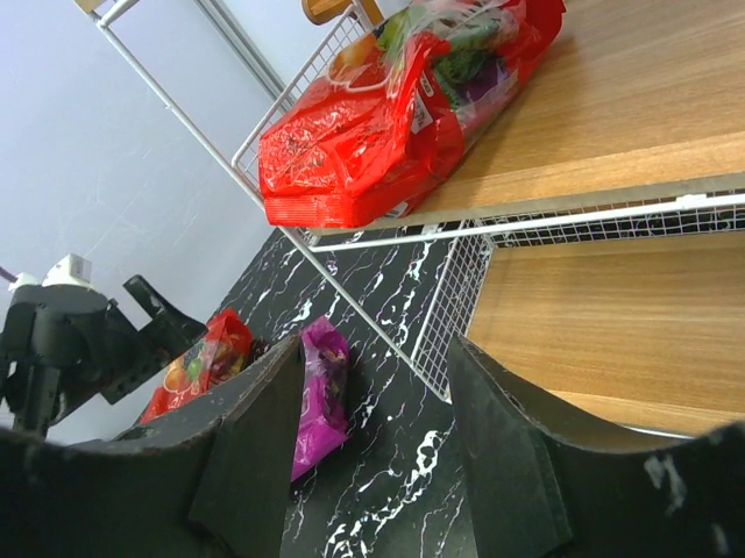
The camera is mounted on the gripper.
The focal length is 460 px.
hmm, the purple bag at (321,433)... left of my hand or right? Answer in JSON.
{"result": "left"}
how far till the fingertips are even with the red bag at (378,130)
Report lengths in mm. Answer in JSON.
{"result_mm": 116}
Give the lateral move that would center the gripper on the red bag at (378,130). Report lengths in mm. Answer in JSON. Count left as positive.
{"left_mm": -3}
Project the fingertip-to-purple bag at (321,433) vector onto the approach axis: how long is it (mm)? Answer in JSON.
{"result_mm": 95}
